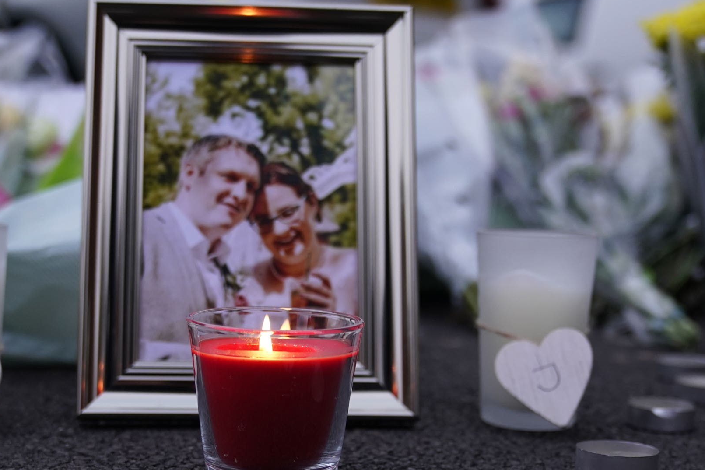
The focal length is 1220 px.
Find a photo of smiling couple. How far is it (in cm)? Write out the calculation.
Position in the image: (246, 196)
Edge pixels: (188, 360), (282, 65)
Span in the image = sqrt((282 - 188)^2 + (360 - 65)^2) = 310 px
Physical span: about 15.1 cm
Distance from the camera = focal length * physical span / span in the image = 1220 * 15.1 / 310 = 59.4 cm
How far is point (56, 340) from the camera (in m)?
0.705
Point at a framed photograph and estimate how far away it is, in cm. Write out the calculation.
Position in the image: (246, 191)
Edge pixels: (183, 413), (292, 7)
Span in the image = sqrt((292 - 183)^2 + (413 - 7)^2) = 420 px
Physical span: about 20.6 cm
Distance from the camera = focal length * physical span / span in the image = 1220 * 20.6 / 420 = 59.8 cm
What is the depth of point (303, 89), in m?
0.605
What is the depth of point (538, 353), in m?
0.579
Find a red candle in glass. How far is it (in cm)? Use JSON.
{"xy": [273, 404], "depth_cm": 47.1}
